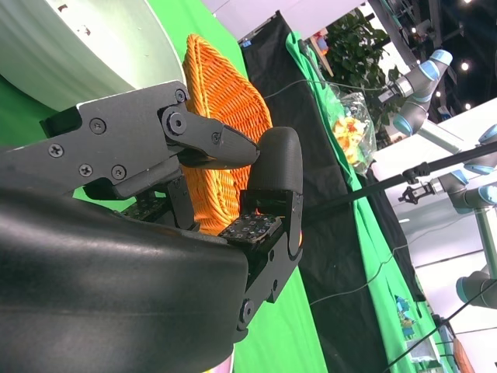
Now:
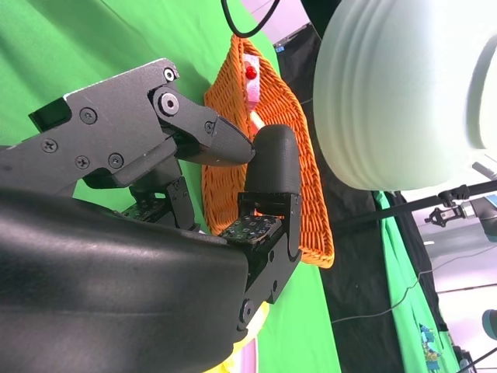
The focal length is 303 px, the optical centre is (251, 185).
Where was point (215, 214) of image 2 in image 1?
hidden
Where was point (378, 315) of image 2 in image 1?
[355, 291]
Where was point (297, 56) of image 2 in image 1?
[264, 49]
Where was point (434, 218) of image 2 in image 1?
[407, 197]
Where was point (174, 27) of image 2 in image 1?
hidden
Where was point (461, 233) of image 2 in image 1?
[433, 209]
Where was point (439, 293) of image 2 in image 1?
[418, 267]
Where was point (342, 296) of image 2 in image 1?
[322, 277]
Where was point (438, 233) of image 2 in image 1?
[412, 210]
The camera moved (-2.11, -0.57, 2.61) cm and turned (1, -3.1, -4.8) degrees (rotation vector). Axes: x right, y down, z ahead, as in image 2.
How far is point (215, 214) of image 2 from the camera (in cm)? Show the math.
Match in image 1: hidden, so can't triangulate
Depth ≈ 31.8 cm
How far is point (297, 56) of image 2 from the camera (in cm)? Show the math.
Match in image 1: (264, 49)
Lens distortion: small
Without the rotation = (264, 49) rotated by (-1, 3.1, 4.8) degrees = (291, 57)
Shift in x = 291 − 297 = -6 px, too small to triangulate
Depth ≈ 112.7 cm
